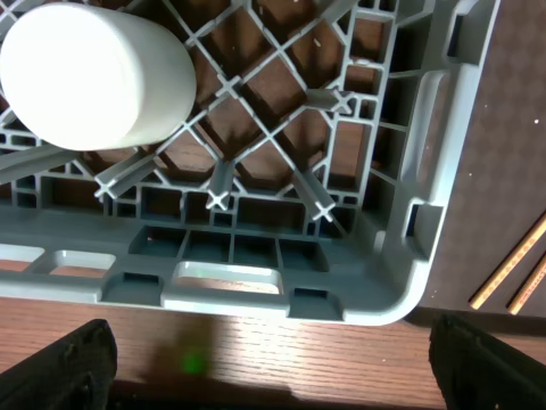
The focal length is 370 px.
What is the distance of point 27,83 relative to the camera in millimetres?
144

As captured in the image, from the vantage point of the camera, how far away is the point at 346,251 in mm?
256

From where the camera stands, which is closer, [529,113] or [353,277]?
[353,277]

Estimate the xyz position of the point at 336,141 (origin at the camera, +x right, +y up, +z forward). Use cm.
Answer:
(4.5, 4.5, 26.4)

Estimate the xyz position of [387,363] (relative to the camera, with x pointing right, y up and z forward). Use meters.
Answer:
(0.102, -0.142, 0.330)

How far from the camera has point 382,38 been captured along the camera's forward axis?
24.4 cm

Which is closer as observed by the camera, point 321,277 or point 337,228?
point 321,277

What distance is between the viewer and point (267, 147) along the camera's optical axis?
0.865 ft

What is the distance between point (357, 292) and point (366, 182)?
0.09 metres

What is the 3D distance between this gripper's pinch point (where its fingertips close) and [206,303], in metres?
0.10

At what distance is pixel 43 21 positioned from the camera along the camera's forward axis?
13.8 cm

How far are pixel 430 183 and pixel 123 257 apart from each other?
6.75 inches

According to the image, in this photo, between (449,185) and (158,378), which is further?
(158,378)

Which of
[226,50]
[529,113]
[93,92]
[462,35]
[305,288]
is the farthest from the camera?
[529,113]

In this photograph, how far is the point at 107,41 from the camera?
0.463 ft

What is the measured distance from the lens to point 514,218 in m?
0.29

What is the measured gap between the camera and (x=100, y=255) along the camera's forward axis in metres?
0.21

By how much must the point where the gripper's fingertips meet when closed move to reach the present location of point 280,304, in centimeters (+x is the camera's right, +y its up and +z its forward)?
(0.6, -1.7, 9.5)

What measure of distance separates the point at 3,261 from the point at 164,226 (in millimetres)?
96

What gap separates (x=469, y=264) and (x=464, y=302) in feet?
0.12

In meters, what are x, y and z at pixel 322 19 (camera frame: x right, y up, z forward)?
(0.030, 0.114, 0.228)

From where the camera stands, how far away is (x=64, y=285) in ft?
0.59

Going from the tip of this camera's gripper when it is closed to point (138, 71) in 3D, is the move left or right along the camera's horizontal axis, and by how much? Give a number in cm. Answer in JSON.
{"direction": "left", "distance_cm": 5.2}

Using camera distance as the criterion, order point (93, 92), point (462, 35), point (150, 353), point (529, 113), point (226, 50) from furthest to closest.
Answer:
1. point (150, 353)
2. point (529, 113)
3. point (226, 50)
4. point (462, 35)
5. point (93, 92)

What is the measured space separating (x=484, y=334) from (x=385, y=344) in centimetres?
27.1

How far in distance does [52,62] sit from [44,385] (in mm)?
122

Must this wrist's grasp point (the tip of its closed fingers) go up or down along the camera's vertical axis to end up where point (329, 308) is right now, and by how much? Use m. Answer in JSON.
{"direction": "down", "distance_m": 0.022}
